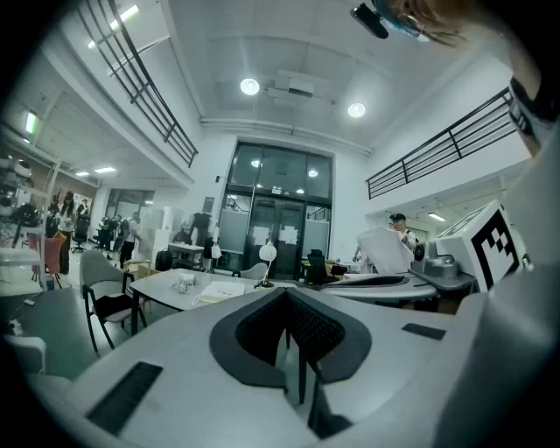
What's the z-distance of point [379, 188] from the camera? 12.1 feet.
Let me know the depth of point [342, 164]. 13.8 feet.
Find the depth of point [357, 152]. 14.2 feet.
